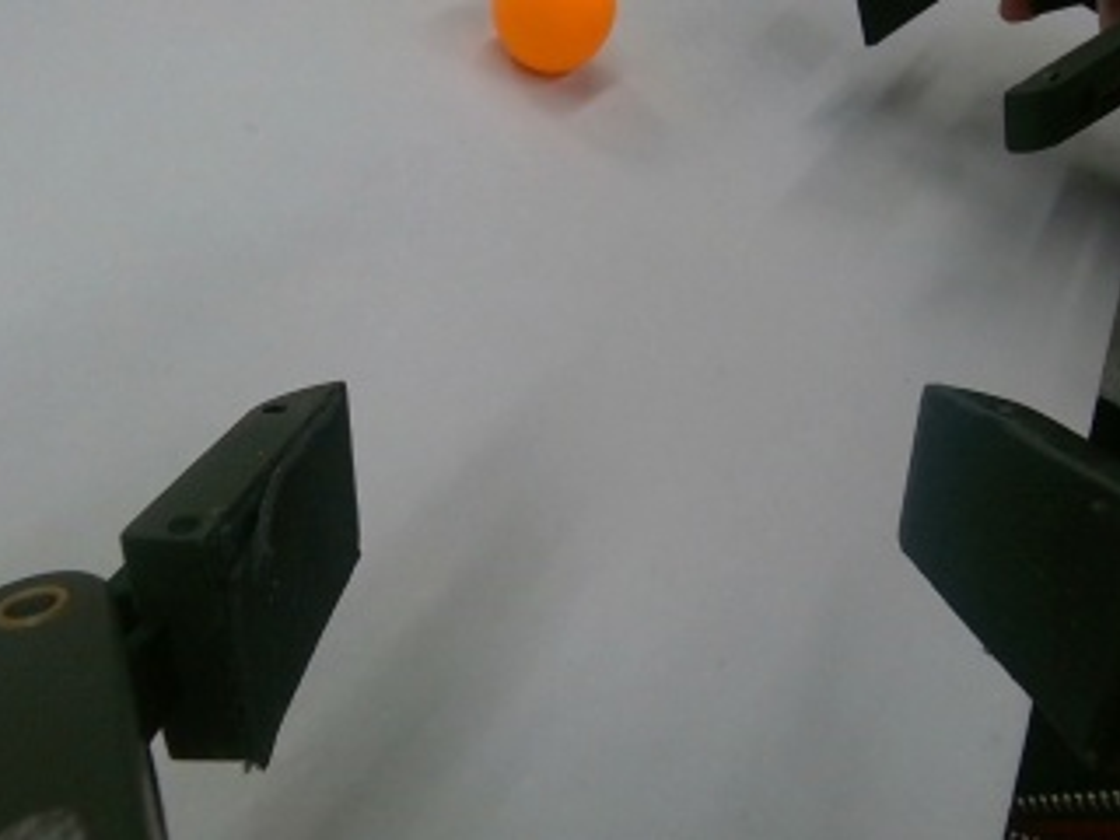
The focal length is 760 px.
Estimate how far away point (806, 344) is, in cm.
22.1
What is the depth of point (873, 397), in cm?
21.6
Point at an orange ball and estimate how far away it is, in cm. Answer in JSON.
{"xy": [554, 43], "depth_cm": 23.9}
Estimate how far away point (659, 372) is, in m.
0.20
